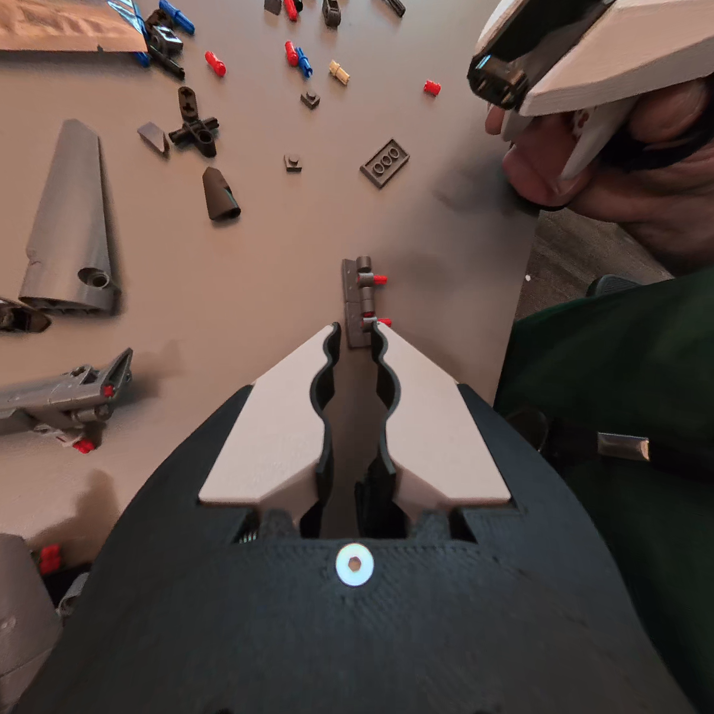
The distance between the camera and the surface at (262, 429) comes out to 79 mm.
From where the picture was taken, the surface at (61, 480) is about 113 mm away.
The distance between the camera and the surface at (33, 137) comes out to 125 mm.
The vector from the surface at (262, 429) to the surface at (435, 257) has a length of 148 mm.
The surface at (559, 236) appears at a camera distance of 1310 mm.
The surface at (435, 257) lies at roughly 181 mm from the camera.
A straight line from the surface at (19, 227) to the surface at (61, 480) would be 101 mm long.
